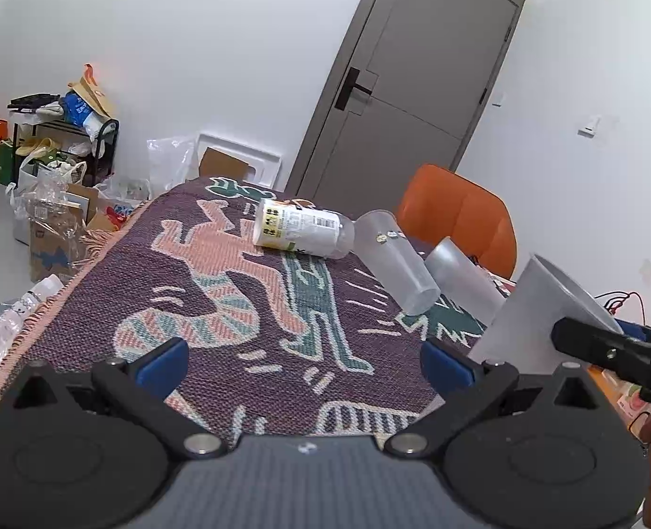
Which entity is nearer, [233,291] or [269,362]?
[269,362]

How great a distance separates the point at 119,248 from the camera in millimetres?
330

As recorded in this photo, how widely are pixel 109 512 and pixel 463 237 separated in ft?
3.657

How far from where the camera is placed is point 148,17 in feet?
4.178

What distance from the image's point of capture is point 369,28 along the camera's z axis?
4.830 ft

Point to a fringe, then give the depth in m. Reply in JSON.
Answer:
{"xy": [26, 329], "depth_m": 0.201}

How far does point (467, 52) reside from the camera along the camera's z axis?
5.152 ft

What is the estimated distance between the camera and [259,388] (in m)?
0.259

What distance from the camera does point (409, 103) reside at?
170.2 centimetres

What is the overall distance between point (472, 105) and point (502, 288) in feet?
4.916

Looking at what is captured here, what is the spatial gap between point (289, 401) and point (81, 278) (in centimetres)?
22.5

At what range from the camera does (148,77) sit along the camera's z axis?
1445mm

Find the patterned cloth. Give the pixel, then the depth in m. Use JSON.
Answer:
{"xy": [234, 301], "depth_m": 0.335}

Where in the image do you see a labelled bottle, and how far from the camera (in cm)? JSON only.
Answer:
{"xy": [300, 230], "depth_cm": 43.4}

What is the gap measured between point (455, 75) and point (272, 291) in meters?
1.822

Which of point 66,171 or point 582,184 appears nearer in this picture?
point 582,184

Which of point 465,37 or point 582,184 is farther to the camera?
point 465,37

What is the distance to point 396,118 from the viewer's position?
1.737 m

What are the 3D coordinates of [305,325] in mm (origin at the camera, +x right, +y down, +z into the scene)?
(-20, 62, 351)

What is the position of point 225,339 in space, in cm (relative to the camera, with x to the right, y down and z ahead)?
(-8.4, 6.4, 28.4)
